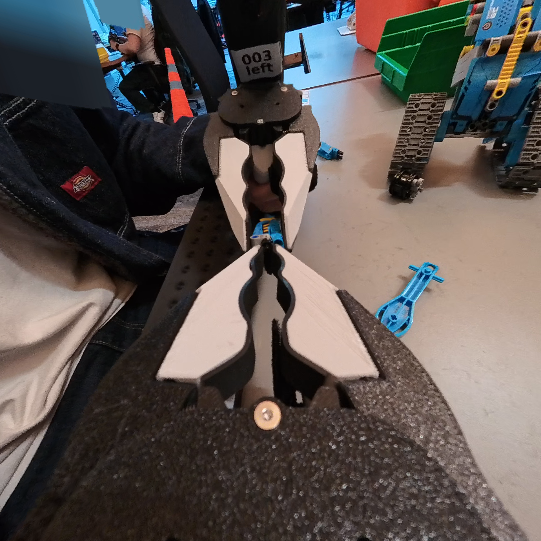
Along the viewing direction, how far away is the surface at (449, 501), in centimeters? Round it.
4

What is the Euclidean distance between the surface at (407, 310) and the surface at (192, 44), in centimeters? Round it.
131

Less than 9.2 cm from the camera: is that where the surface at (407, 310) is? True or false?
False.

